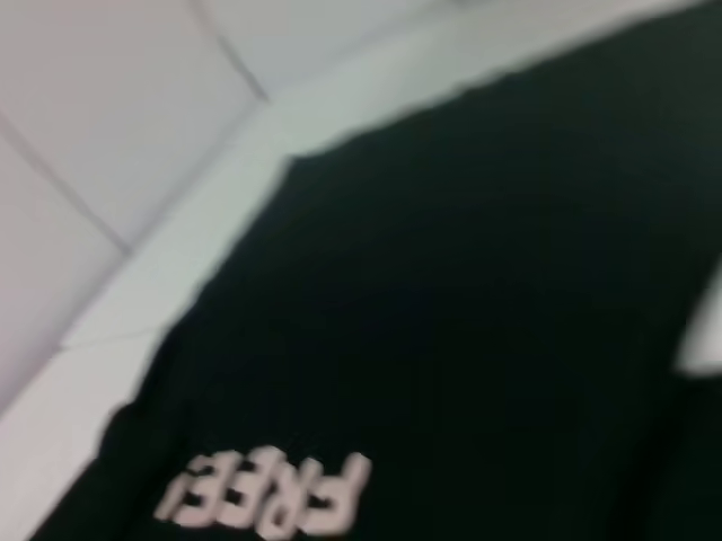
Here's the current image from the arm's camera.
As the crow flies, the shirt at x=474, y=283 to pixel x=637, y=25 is 306 millimetres.
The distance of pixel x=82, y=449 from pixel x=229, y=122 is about 655 millimetres.
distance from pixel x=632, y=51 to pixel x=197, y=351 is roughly 452 millimetres
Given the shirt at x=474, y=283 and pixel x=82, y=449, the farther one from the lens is pixel x=82, y=449.
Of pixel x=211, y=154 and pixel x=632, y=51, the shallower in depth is pixel x=632, y=51.
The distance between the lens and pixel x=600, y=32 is 633 millimetres.
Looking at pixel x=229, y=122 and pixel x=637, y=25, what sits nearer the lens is pixel x=637, y=25.
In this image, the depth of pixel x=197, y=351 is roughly 625 millimetres.
